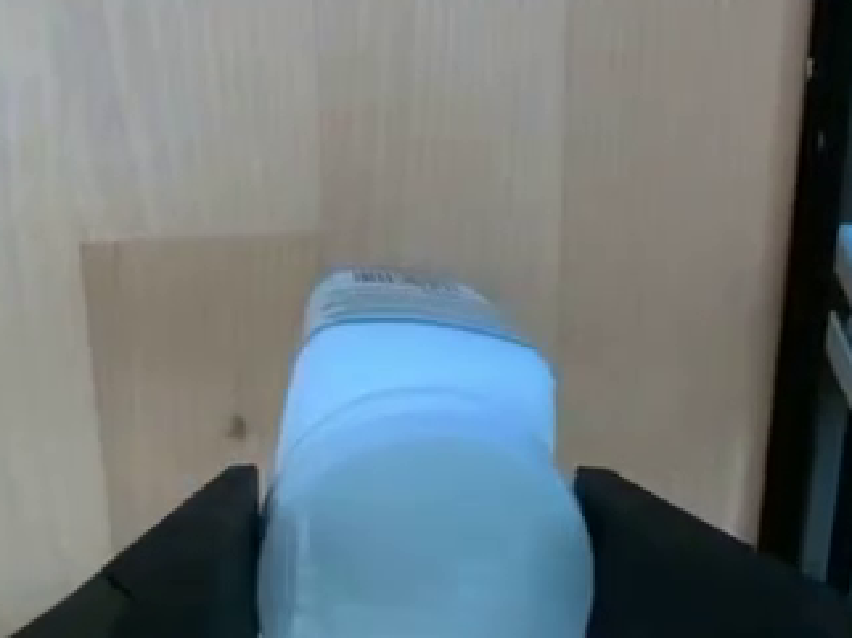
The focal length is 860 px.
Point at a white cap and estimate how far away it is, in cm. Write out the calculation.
Location: (427, 586)
Endpoints: (260, 567), (591, 567)
Span in pixels = 591 - 260 = 331 px
Real span ≈ 3.6 cm
Distance from the camera = focal length × real span / span in pixels = 860 × 3.6 / 331 = 9.4 cm
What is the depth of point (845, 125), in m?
0.171
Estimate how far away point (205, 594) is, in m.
0.074
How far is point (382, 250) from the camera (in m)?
0.171
